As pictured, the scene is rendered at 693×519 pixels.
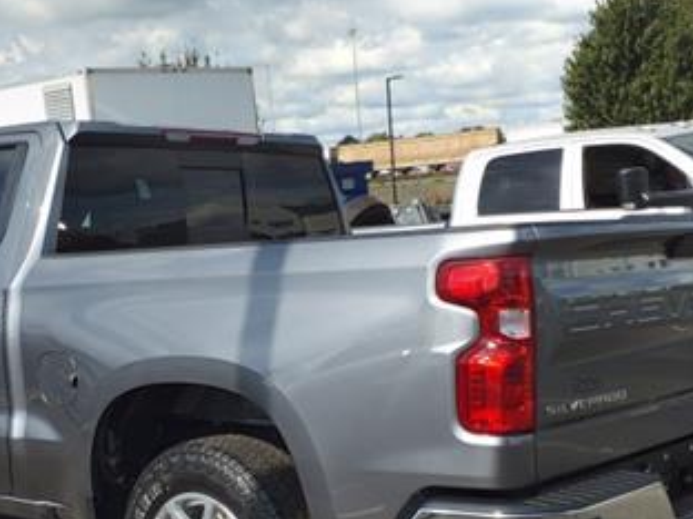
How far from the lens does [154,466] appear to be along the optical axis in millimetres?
3822

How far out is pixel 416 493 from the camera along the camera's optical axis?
3.24m

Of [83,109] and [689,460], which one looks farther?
[83,109]

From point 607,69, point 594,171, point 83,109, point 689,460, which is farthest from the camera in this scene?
point 607,69

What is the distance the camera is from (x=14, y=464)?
14.1 ft

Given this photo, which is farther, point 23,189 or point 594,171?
point 594,171

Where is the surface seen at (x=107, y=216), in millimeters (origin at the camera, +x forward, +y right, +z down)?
(4537, -904, -165)

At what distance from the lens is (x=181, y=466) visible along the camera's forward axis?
3.71m

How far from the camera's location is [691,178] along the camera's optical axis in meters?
8.38

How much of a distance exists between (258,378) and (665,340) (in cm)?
121

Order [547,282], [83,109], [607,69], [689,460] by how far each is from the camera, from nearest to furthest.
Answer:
1. [547,282]
2. [689,460]
3. [83,109]
4. [607,69]

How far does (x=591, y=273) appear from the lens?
3.40 metres

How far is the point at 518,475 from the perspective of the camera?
3.15 m

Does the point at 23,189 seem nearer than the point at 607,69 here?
Yes

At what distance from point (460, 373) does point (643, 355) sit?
27.8 inches

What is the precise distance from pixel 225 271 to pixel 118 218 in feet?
3.36

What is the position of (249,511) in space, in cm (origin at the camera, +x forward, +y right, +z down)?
(350, -28, 74)

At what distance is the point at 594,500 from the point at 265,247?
121cm

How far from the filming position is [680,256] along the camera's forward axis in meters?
3.79

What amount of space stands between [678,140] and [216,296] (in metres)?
5.67

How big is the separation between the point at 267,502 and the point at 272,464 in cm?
14

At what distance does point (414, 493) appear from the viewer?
3.24 metres

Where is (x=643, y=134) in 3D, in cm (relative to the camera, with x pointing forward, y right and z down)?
(862, 203, -85)
